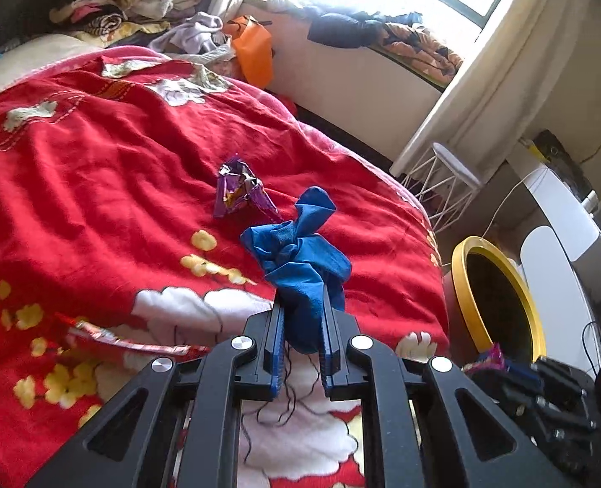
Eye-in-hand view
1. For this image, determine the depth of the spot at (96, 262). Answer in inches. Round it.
5
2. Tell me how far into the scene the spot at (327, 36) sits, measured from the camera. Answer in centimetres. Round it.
109
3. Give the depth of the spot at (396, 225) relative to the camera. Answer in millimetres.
299
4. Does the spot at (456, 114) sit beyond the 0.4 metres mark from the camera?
yes
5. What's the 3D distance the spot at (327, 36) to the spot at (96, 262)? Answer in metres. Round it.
1.54
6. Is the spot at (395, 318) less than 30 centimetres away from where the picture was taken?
yes
